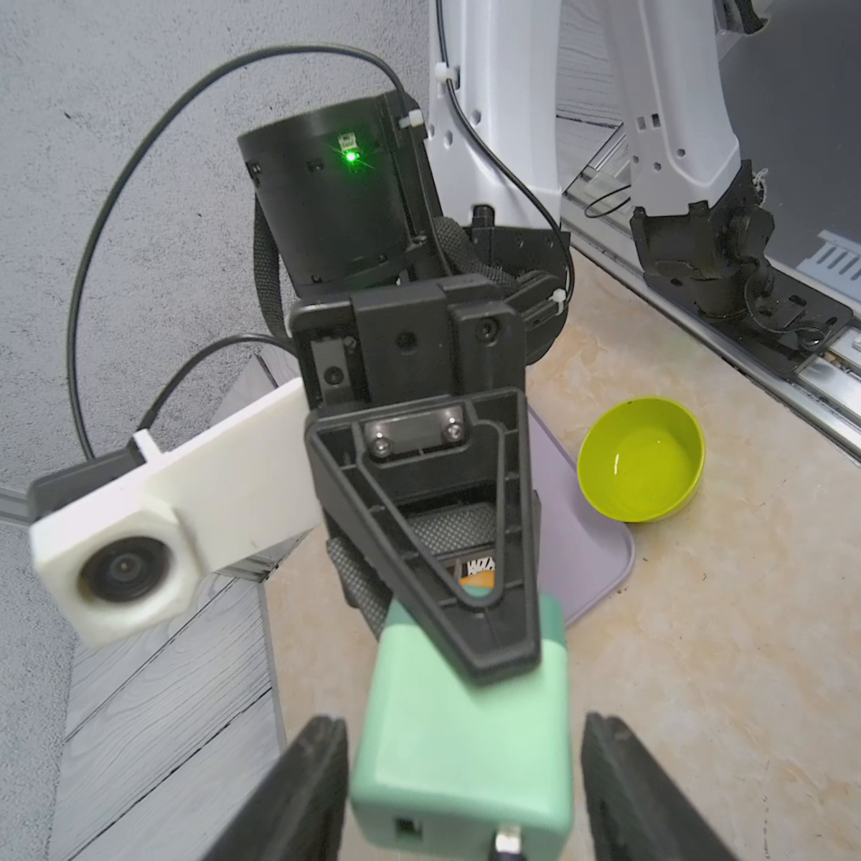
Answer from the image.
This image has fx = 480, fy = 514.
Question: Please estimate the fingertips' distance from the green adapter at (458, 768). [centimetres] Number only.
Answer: 1.1

